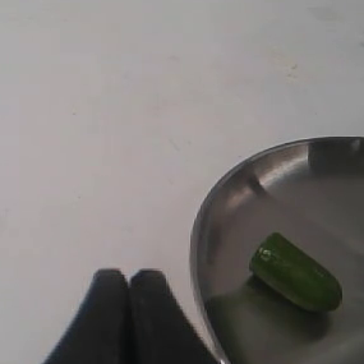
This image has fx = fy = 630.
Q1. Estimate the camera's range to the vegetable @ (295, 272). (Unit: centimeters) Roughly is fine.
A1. 31

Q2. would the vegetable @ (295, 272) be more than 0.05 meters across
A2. no

